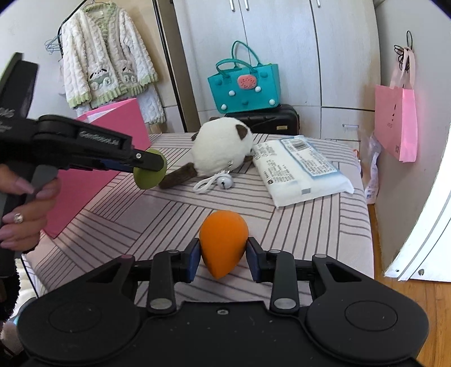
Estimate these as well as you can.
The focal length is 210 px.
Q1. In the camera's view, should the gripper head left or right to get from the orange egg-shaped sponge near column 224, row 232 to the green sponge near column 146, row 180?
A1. left

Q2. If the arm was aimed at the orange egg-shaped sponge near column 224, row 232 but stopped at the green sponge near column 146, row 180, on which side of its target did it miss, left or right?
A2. left

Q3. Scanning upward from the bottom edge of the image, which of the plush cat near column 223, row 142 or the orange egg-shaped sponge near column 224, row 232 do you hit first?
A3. the orange egg-shaped sponge

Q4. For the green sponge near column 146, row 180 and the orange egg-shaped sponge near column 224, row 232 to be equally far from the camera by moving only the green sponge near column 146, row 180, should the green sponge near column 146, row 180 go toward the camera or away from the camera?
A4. toward the camera

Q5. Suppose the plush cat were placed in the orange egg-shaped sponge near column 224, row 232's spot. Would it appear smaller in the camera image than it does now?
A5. no

